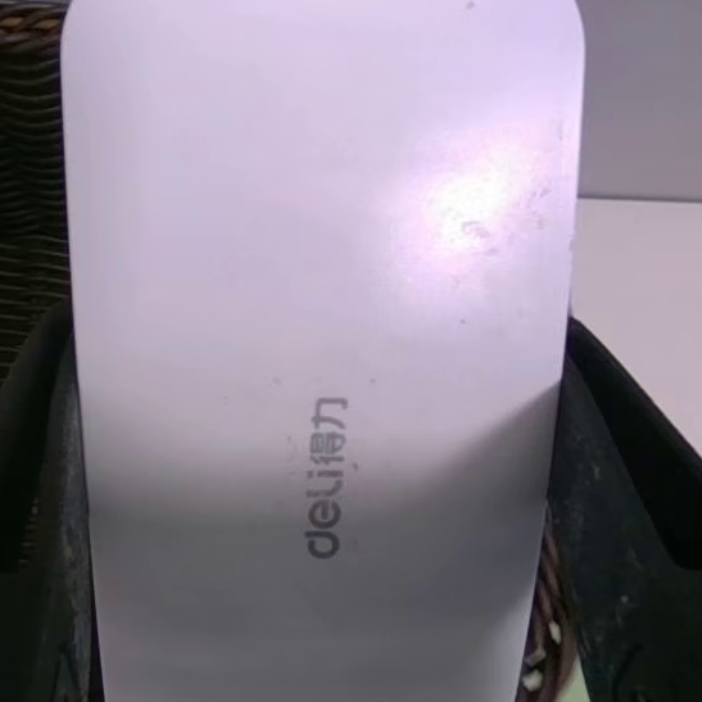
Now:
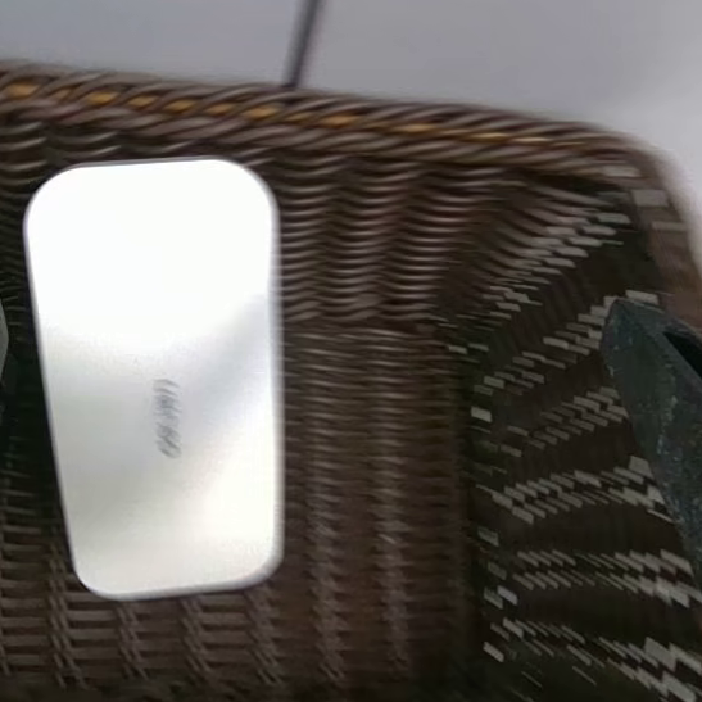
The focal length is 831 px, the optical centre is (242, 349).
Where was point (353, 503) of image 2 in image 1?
hidden
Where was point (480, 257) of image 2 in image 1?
hidden
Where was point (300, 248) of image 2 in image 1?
hidden
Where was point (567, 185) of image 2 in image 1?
hidden
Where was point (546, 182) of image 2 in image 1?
hidden
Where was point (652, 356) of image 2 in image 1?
on the gripper
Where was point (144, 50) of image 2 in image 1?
out of view
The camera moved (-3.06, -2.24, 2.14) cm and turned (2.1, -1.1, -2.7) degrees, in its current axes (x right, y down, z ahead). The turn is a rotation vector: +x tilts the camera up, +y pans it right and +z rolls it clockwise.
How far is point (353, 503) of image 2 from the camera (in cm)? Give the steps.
Match in image 1: hidden, so can't triangulate
Estimated depth ≈ 28.8 cm
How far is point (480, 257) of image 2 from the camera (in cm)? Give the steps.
Match in image 1: hidden, so can't triangulate
Estimated depth ≈ 26.6 cm
